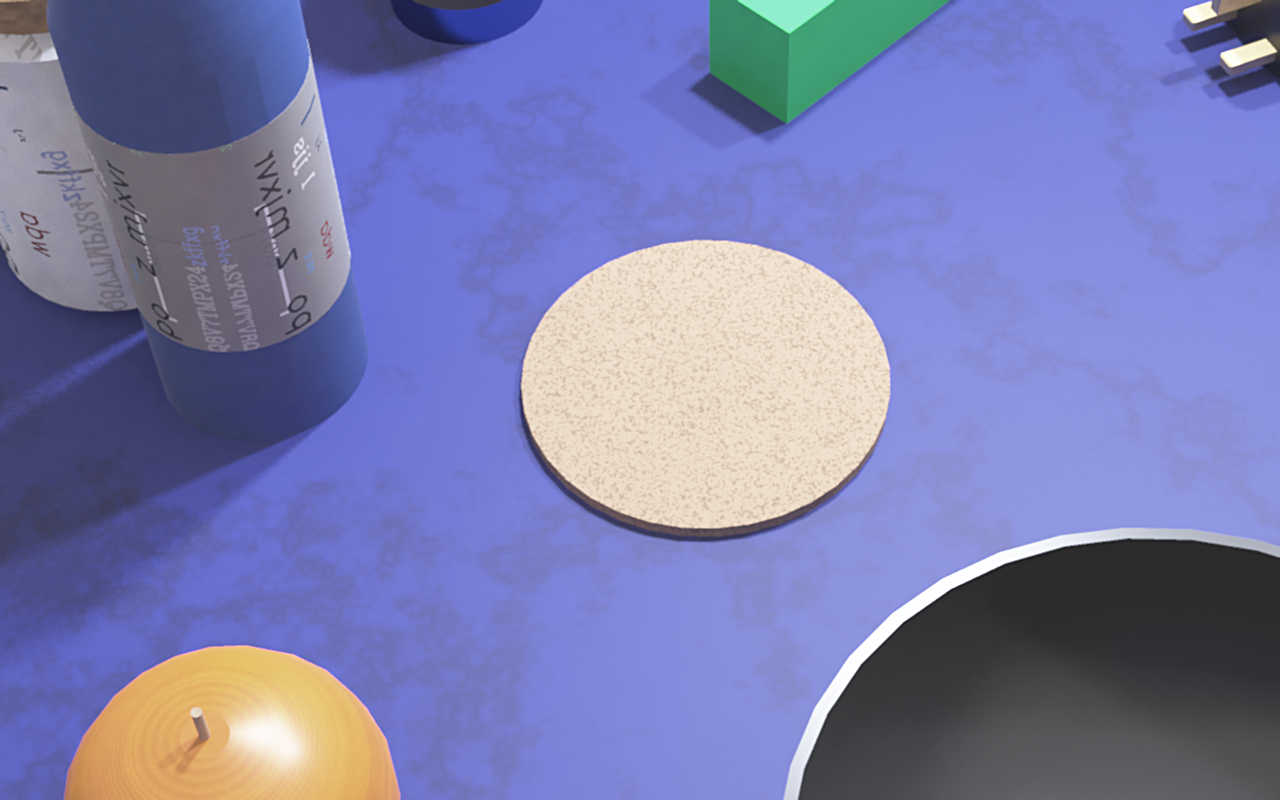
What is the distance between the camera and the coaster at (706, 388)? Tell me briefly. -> Approximately 62.7 cm.
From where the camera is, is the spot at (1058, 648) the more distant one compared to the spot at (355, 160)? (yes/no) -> No
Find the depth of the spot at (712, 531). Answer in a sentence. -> It's about 59.9 cm away.
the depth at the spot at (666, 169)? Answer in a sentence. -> The spot at (666, 169) sits about 68.6 cm away.
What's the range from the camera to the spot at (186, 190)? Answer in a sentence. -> Its depth is about 54.5 cm.
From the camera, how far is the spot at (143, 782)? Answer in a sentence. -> It's 48.3 cm away.
